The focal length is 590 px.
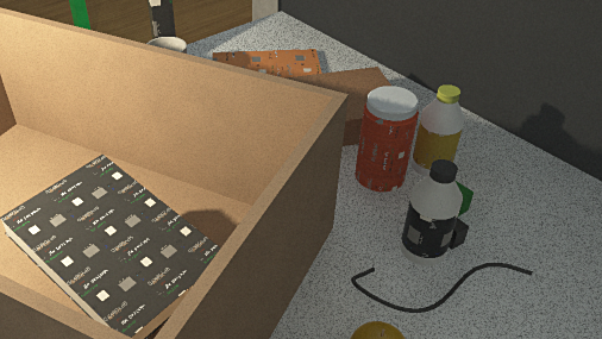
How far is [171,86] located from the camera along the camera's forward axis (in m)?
0.783

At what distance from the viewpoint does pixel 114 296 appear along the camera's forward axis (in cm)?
60.0

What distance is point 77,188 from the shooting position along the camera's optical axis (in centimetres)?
69.2

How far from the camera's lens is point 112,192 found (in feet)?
2.285

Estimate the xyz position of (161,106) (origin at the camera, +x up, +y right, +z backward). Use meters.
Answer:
(0.089, -0.197, -0.814)

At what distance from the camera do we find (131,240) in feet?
2.140

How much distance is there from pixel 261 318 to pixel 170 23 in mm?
663

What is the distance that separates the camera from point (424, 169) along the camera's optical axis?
92.5 centimetres

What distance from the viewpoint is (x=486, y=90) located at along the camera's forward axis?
1031 millimetres

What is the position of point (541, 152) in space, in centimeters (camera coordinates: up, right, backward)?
(2.6, 37.8, -99.0)

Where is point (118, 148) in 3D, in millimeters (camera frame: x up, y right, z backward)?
(34, -290, -909)

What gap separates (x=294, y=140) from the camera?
29.63 inches

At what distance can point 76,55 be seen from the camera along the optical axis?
0.823 metres
